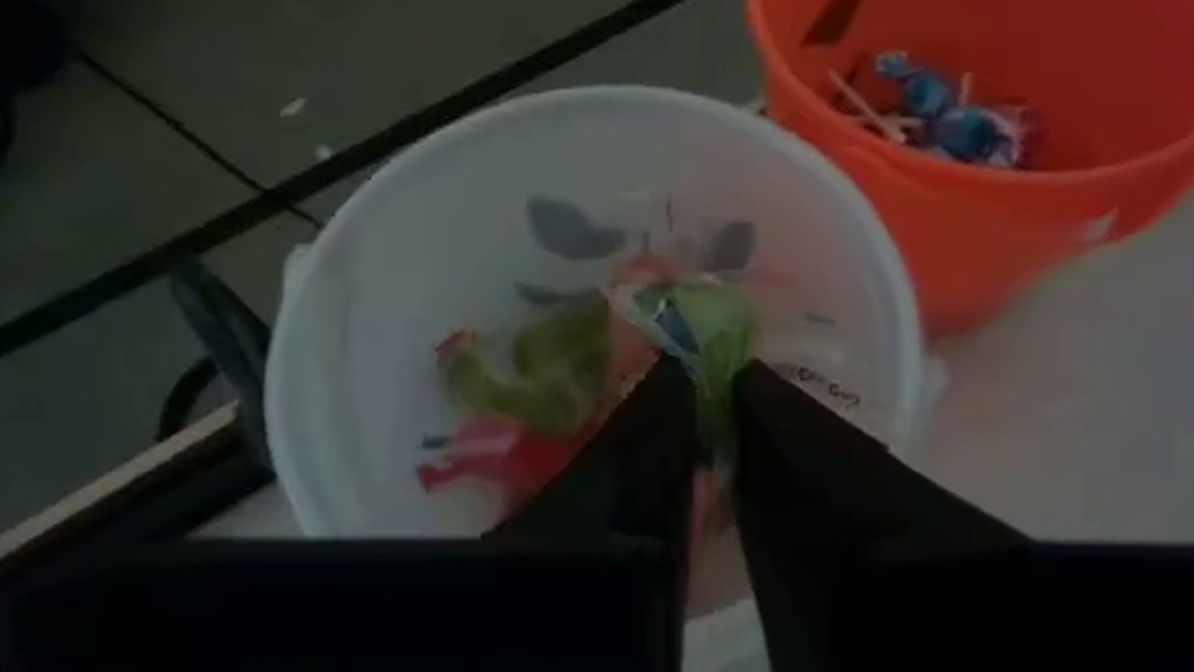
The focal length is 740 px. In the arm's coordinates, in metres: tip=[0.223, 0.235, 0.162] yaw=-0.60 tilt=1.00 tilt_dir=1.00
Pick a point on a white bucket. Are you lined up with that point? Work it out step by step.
White bucket: pixel (420, 263)
Going straight down, the gripper lands at: (709, 630)
Offset right in the picture ≈ -0.077 m
Offset up in the picture ≈ 0.074 m
Picture right, in the arm's axes = (cos(yaw), sin(yaw)) = (cos(-0.60), sin(-0.60)) = (0.825, -0.565)
Picture up, in the arm's axes = (-sin(yaw), cos(yaw)) = (0.565, 0.825)
Move = offset right * picture right + offset up * picture up = -0.077 * (0.825, -0.565) + 0.074 * (0.565, 0.825) = (-0.022, 0.105) m
New position = tip + move = (0.223, 0.235) + (-0.022, 0.105) = (0.201, 0.340) m
Length of the move = sqrt((-0.022)^2 + 0.105^2) = 0.107 m
Lined up (within 0.02 m)? 0.107 >= 0.02, so no
